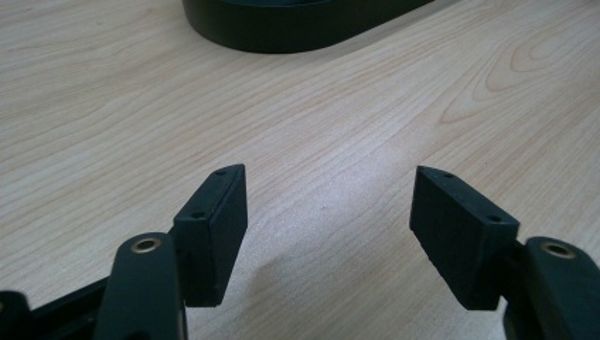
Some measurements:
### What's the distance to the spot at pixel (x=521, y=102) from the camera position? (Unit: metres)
0.18

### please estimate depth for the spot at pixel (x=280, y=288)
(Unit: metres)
0.11

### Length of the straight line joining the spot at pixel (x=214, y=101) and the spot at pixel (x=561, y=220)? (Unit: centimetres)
18

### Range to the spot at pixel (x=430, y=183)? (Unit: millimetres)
87

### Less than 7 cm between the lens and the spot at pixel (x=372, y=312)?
no

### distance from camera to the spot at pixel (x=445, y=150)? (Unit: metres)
0.15

